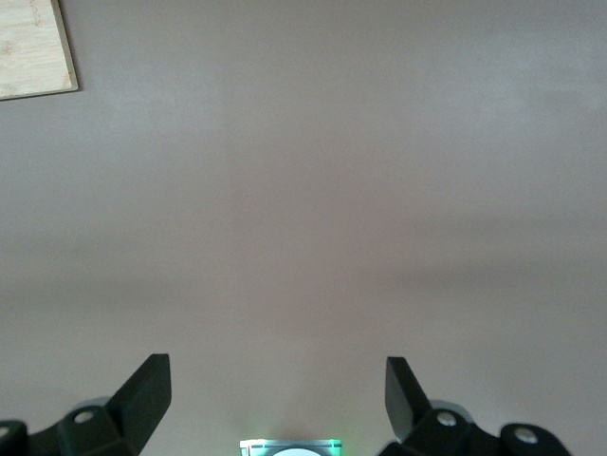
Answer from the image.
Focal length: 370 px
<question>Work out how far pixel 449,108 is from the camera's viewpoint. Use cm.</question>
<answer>55.9</answer>
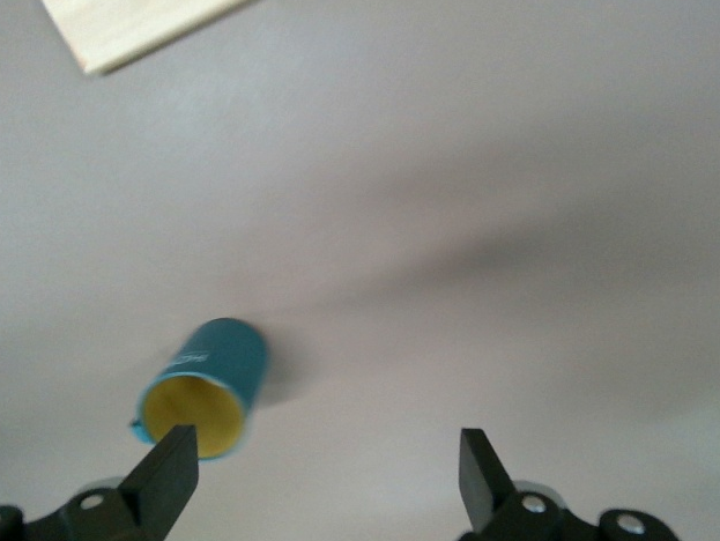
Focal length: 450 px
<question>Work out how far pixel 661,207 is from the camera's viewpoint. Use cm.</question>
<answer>37.1</answer>
